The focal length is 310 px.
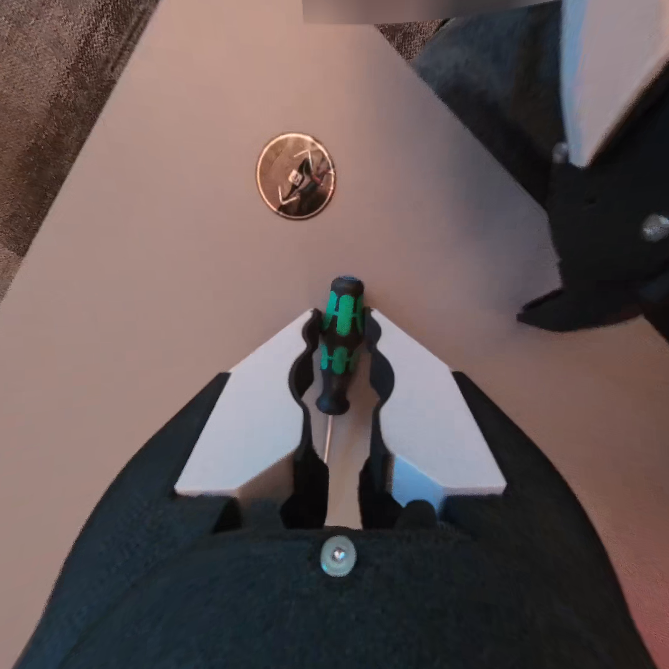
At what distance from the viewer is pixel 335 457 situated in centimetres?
18.2

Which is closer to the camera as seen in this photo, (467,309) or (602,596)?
(602,596)

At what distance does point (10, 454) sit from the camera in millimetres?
181

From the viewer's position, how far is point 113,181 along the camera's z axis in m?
0.143

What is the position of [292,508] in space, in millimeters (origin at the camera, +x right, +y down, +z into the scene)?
(-24, 105, 185)

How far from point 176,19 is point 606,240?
172 millimetres

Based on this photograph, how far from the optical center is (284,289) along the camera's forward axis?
15.5 centimetres

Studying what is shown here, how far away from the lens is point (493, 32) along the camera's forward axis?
12.7 cm

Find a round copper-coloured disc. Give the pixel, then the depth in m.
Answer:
(295, 175), 0.141 m

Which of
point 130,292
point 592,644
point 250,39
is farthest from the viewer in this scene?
point 130,292

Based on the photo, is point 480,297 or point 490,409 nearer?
point 490,409

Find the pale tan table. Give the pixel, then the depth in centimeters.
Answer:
(156, 251), 15.1 centimeters

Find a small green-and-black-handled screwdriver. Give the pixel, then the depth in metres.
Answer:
(340, 342), 0.142 metres

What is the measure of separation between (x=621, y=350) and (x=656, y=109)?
14.4 cm

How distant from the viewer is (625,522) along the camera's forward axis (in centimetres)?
19.2

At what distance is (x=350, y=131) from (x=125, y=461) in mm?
211

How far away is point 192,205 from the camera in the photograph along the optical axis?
0.145 m

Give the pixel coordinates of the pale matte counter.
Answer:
[156, 291]

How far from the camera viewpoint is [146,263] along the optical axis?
0.499ft

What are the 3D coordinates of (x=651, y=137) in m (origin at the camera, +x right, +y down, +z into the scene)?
(0.068, -0.042, 0.064)

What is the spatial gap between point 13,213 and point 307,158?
3.382ft
